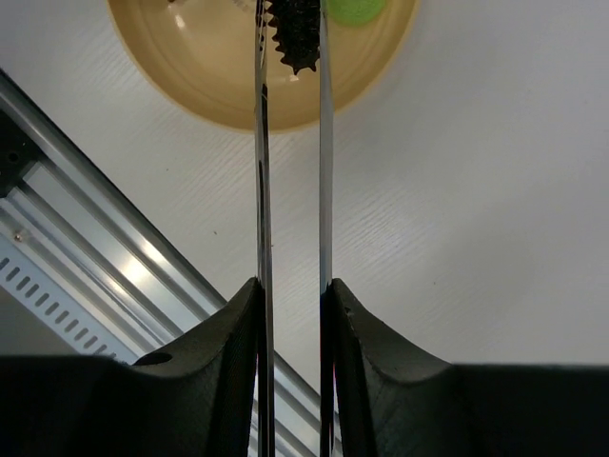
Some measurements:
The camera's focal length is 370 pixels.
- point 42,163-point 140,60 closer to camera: Point 140,60.
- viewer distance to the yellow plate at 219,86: 26.3 cm.
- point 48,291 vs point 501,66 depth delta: 5.8 cm.
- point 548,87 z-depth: 26.1 cm.
